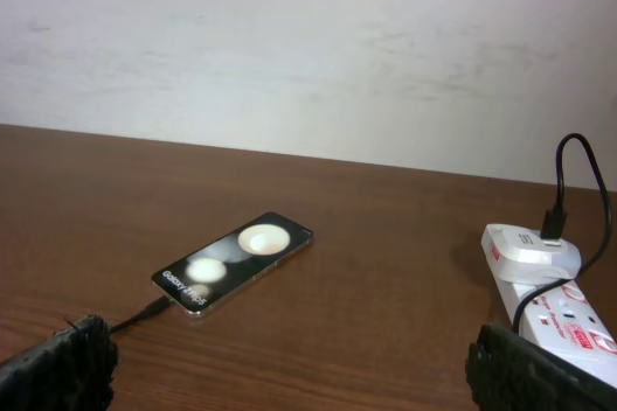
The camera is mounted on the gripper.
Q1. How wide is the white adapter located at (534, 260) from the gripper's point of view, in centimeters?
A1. around 4.8 cm

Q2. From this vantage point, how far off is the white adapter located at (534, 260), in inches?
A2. around 12.7 in

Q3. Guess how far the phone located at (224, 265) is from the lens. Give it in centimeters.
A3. around 36.9 cm

